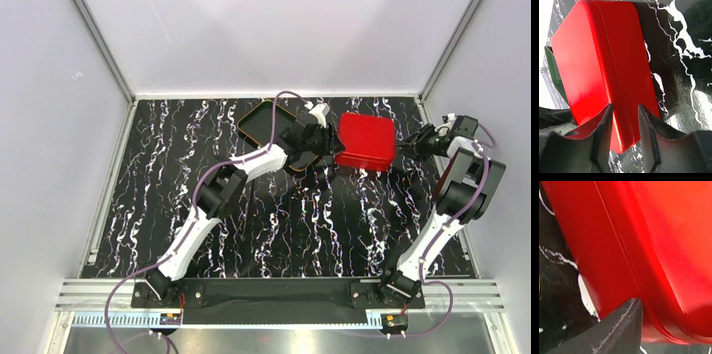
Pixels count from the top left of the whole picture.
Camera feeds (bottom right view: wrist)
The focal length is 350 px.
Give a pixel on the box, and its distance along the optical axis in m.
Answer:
[698,184], 0.156 m

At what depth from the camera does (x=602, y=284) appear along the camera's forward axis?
17.4 cm

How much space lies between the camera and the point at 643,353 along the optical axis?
208 millimetres

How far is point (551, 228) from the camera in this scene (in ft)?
0.630

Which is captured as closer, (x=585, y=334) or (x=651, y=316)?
(x=585, y=334)

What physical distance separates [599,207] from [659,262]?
3.5cm

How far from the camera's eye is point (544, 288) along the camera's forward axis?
18.6 centimetres

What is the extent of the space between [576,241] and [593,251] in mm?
15

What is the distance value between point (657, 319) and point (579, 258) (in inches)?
2.35

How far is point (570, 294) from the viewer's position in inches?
7.57

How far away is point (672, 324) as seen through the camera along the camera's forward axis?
5.63 inches

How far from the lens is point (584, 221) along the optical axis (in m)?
0.167

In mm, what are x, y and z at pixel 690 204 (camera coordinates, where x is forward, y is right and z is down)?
(152, 29, -28)

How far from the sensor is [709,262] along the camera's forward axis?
15.2 centimetres

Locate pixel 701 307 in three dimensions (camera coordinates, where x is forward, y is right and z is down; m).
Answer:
(0.146, 0.033, 0.017)

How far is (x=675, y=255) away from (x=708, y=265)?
0.018m

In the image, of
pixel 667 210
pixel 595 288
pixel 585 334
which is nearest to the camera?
pixel 585 334

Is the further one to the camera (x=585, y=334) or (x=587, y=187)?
(x=587, y=187)
